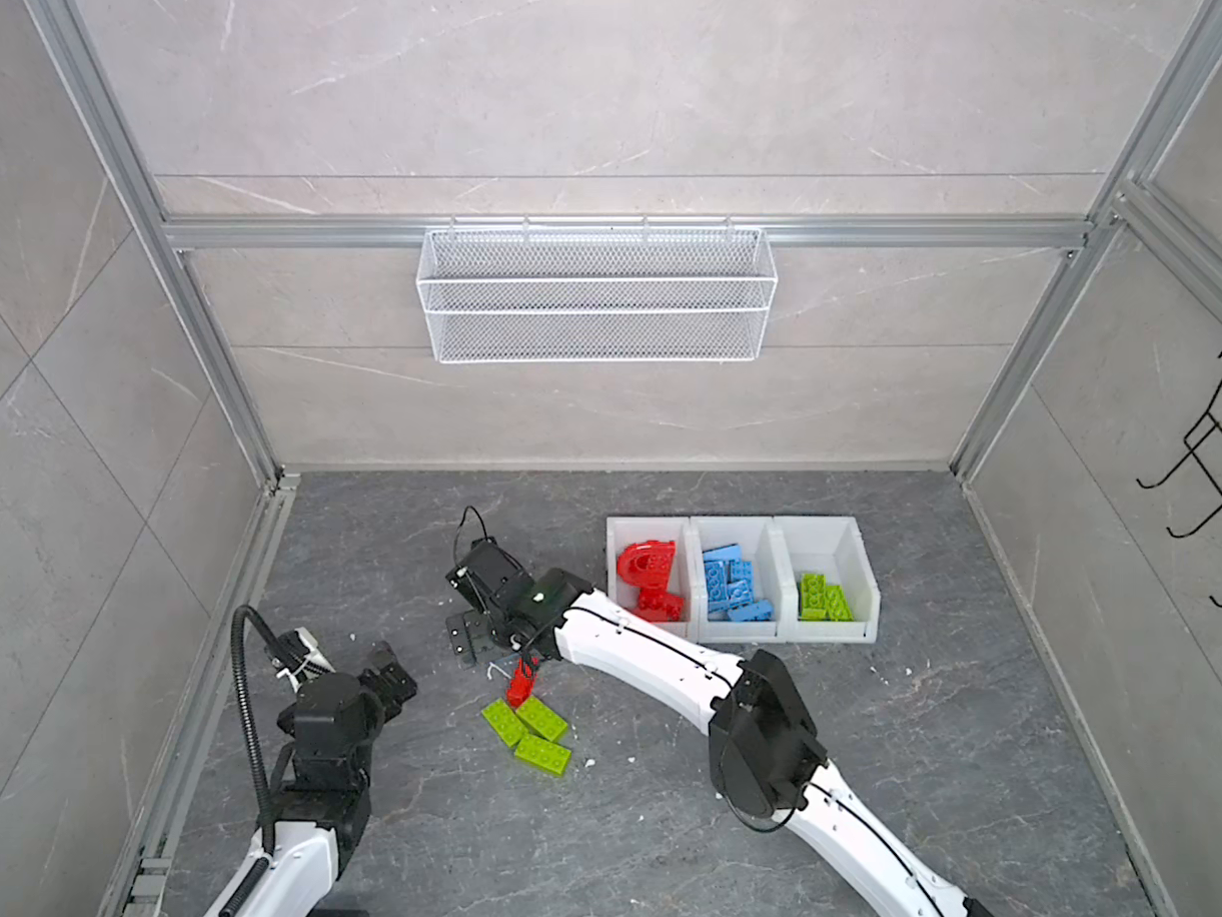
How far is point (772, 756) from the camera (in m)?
0.626
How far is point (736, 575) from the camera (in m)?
1.069
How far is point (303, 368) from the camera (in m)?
1.120
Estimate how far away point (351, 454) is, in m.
1.251
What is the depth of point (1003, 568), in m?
1.166
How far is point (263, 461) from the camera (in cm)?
122.3
